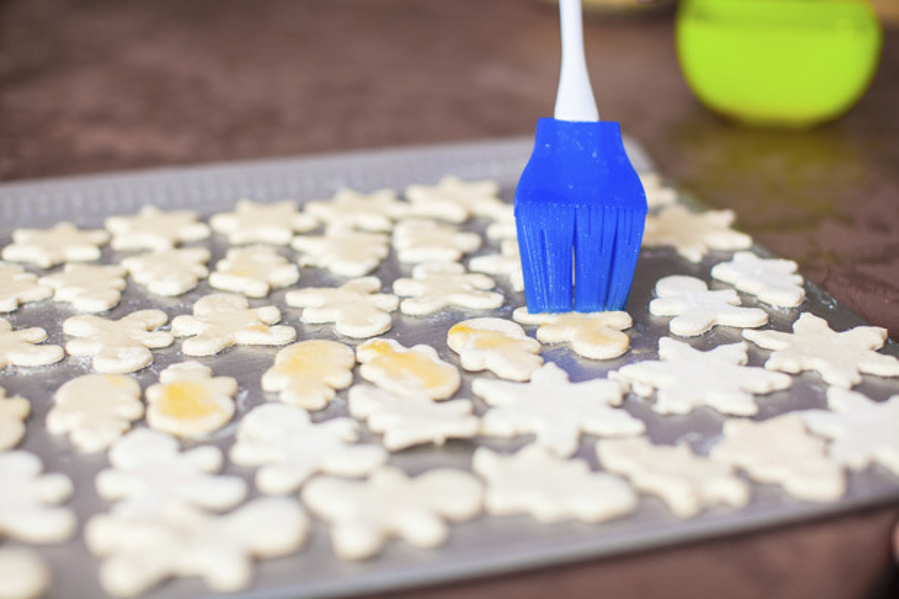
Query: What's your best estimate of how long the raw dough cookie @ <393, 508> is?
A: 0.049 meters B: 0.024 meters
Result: A
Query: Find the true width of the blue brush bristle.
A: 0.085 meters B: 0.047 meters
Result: B
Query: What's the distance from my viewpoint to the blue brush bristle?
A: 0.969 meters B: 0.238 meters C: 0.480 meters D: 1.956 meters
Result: C
